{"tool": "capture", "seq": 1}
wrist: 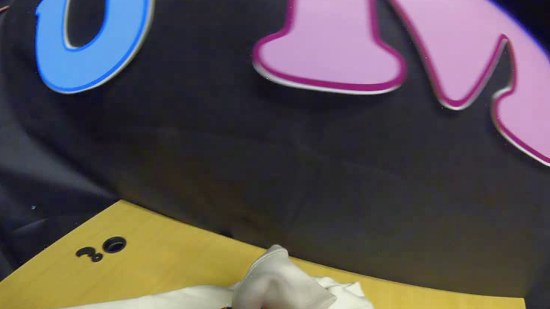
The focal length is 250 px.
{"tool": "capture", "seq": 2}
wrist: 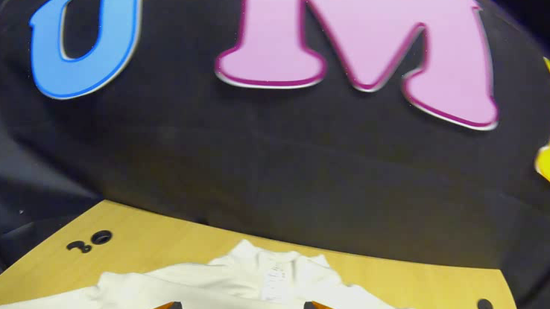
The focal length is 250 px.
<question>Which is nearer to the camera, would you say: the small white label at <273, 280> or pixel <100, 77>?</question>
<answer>pixel <100, 77></answer>
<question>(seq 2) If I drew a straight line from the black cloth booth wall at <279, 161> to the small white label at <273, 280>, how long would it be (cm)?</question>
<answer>22.5cm</answer>
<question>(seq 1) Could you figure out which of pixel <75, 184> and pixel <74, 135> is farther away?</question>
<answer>pixel <75, 184></answer>
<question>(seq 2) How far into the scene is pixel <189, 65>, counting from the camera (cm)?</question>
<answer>28.3cm</answer>
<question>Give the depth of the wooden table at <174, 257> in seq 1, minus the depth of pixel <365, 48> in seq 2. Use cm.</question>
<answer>12.6cm</answer>
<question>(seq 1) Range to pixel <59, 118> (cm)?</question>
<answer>32.8cm</answer>
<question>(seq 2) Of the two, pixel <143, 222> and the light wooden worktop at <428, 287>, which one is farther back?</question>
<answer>pixel <143, 222></answer>
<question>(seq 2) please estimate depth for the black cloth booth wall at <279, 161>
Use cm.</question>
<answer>35.0cm</answer>
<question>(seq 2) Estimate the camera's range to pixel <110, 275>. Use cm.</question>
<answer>28.4cm</answer>
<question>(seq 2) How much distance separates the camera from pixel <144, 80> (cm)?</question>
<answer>29.9cm</answer>
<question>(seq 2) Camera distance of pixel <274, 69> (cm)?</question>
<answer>27.6cm</answer>
